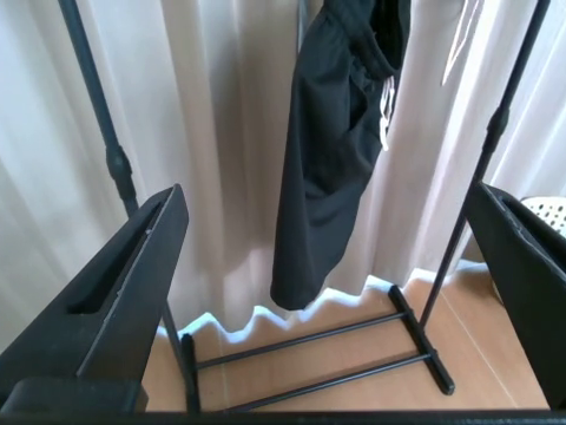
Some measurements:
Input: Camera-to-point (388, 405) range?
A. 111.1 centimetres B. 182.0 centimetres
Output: A
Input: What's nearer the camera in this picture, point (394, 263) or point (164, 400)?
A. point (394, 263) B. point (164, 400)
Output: B
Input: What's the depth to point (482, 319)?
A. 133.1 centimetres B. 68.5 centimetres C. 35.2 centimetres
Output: A
